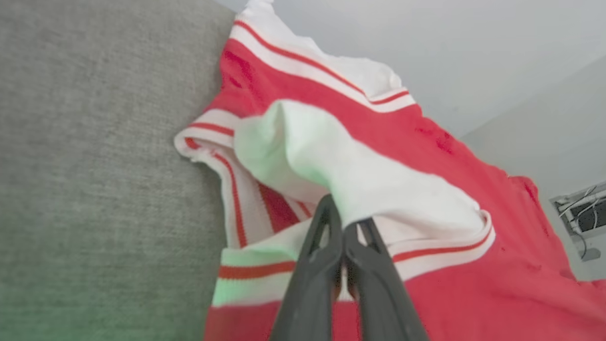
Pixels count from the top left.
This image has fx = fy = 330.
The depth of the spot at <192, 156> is 0.153 m.
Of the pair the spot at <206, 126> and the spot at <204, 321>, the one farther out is the spot at <206, 126>.
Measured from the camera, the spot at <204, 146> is 0.155 m away.
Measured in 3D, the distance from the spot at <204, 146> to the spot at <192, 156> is 0.007 m.
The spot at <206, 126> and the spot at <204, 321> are 0.081 m apart.
